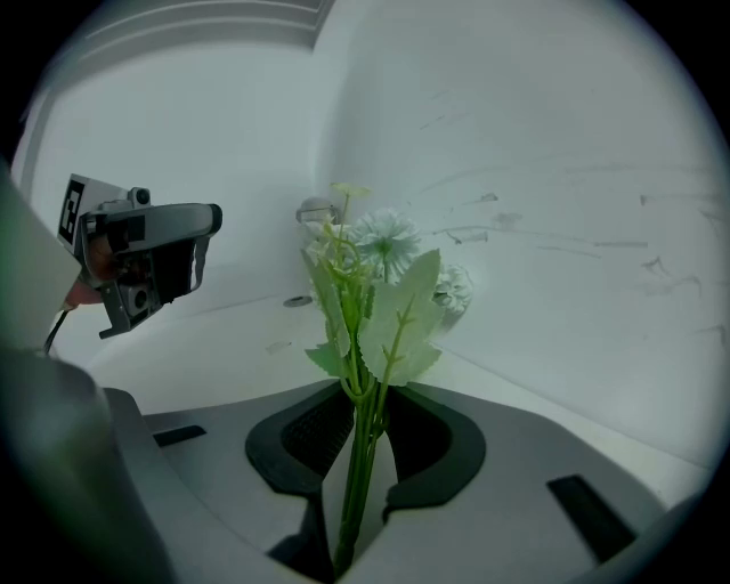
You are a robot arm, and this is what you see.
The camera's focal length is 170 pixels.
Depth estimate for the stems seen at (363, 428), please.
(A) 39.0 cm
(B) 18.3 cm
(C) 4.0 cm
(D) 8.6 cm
(D) 8.6 cm
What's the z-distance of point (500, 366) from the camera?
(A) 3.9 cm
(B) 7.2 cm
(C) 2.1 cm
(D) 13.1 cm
(D) 13.1 cm
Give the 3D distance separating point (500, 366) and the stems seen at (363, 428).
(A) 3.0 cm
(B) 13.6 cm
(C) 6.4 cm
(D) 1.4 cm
(B) 13.6 cm
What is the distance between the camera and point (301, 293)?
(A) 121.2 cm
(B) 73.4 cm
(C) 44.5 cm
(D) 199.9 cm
(C) 44.5 cm
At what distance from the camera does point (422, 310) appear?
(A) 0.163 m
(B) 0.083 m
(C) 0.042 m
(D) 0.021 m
(B) 0.083 m
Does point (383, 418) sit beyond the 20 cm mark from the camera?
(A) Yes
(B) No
(B) No
